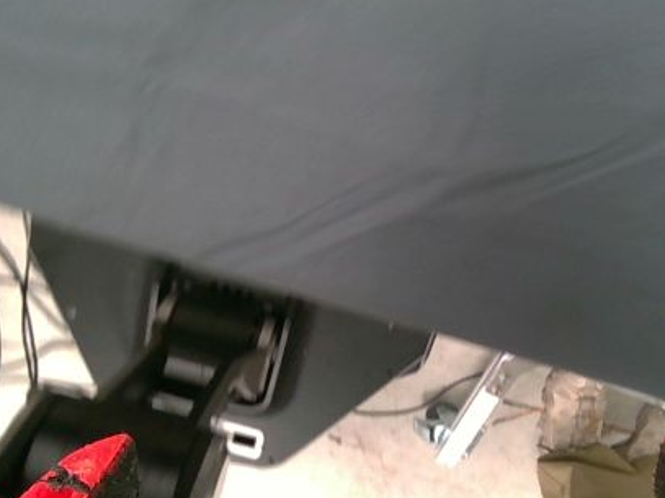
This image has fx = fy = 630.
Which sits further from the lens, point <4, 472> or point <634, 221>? Point <4, 472>, it's more distant.
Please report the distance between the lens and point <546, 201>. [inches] That's 9.9 in.
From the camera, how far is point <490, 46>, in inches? 9.1 in, roughly.
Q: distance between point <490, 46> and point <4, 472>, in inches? Around 19.2 in.
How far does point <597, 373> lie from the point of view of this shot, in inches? Roughly 10.9 in from the viewpoint.
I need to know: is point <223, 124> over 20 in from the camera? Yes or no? no
